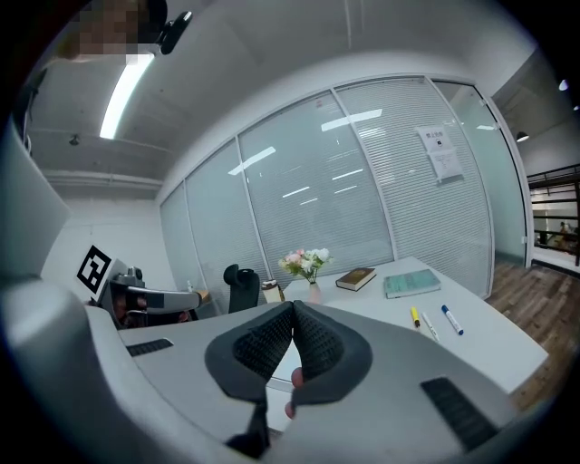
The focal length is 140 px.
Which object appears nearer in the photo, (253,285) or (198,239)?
(253,285)

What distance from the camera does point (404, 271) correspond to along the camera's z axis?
70.0cm

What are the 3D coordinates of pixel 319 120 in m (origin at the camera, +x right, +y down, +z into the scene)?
(0.247, -1.030, 1.036)

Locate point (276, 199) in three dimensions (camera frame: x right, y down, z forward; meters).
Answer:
(-0.142, -0.307, 1.224)

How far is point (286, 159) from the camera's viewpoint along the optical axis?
45.85 inches

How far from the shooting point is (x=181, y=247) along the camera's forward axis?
5.947 feet

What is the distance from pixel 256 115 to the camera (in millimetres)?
1234

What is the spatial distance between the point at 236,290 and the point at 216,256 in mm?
706

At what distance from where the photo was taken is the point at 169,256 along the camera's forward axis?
2003 millimetres

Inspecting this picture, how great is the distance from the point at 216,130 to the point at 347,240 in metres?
2.09

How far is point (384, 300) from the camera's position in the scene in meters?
0.52

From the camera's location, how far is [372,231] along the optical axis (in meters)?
0.98

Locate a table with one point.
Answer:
(480, 337)

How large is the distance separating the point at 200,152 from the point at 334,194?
6.191 ft

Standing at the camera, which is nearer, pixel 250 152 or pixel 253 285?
pixel 253 285

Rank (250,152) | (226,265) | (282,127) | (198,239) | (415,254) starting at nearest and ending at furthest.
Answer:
(415,254) → (282,127) → (250,152) → (226,265) → (198,239)

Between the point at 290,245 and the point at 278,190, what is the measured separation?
1.657ft

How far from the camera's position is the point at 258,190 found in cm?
128.0
